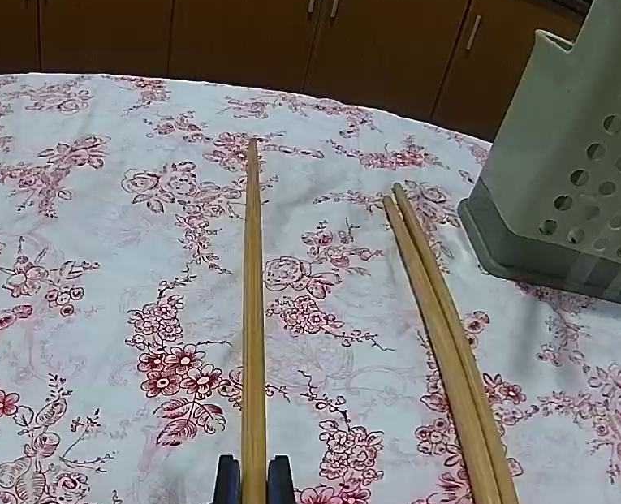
the point at column 363, row 471 observed depth: 13 cm
shallower of the point at column 448, row 245 and the long bamboo chopstick @ column 252, row 307: The long bamboo chopstick @ column 252, row 307
dist the long bamboo chopstick @ column 252, row 307 to the pale green perforated utensil holder @ column 618, row 186: 17 cm
estimated 3D distance, the point at column 446, row 95 to the point at column 448, row 245: 131 cm
the pale green perforated utensil holder @ column 618, row 186 distance from viewpoint: 20 cm
the point at column 190, row 40 depth from viewpoint: 126 cm
